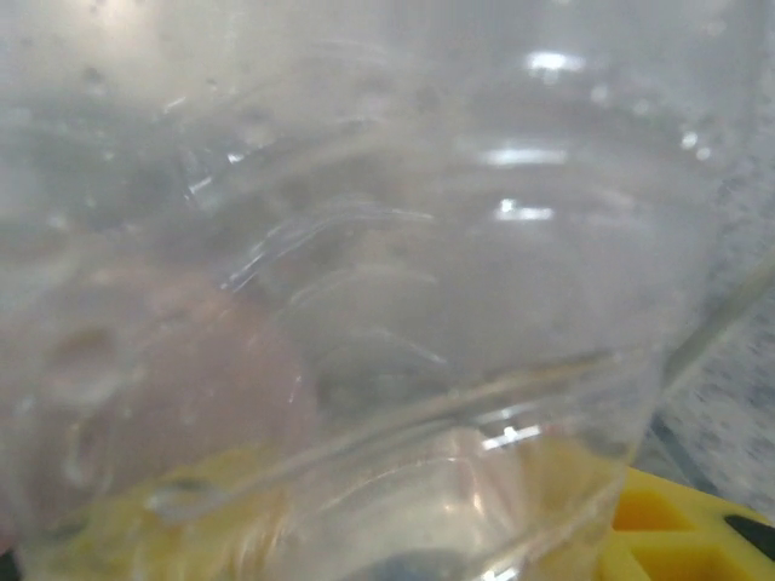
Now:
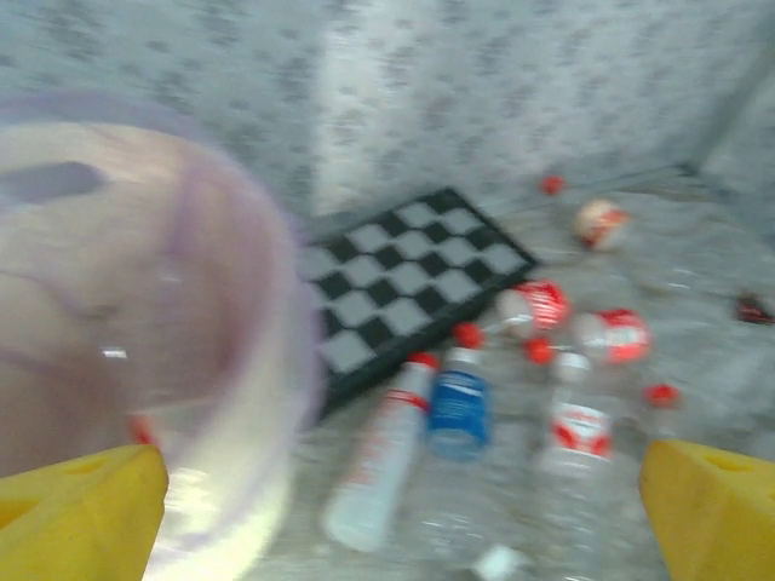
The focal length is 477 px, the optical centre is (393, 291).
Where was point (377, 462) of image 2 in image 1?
out of view
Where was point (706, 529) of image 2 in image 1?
on the gripper
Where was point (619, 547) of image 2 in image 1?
out of view
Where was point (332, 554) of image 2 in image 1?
out of view
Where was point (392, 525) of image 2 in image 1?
out of view
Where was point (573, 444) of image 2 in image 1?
out of view
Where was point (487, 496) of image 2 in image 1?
out of view
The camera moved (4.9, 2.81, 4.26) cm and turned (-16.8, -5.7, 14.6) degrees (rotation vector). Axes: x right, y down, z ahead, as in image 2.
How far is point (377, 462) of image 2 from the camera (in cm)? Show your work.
In image 1: out of view, so can't triangulate
Estimated depth ≈ 42.2 cm
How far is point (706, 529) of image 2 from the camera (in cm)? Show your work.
In image 1: it moves with the camera, so can't triangulate
Estimated depth ≈ 7.4 cm
